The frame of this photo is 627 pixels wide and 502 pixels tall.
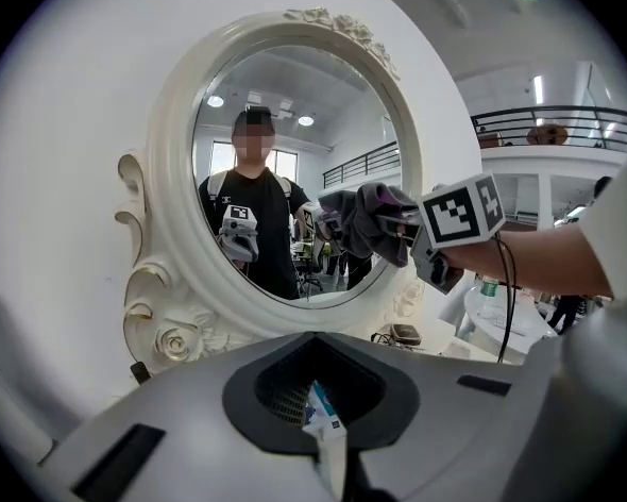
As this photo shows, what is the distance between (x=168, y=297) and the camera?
0.151 m

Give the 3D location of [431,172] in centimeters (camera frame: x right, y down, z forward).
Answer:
(32.2, -21.6, 35.5)

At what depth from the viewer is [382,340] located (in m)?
0.305

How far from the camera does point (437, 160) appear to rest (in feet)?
1.219

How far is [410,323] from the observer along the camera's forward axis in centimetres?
38.6

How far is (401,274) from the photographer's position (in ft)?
1.104

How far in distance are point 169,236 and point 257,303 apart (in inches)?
5.15

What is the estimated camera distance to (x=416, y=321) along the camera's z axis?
0.395 metres

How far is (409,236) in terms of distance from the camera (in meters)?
0.211

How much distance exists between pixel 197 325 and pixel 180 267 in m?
0.080

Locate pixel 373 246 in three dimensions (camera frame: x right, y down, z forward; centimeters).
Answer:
(10.8, -0.9, 27.8)

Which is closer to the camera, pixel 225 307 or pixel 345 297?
pixel 225 307

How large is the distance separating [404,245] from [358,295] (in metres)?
0.141

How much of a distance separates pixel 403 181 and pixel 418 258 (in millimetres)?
287

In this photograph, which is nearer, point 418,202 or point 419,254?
point 418,202

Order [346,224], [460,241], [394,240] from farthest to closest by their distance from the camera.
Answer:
[346,224], [394,240], [460,241]

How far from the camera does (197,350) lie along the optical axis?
158 millimetres
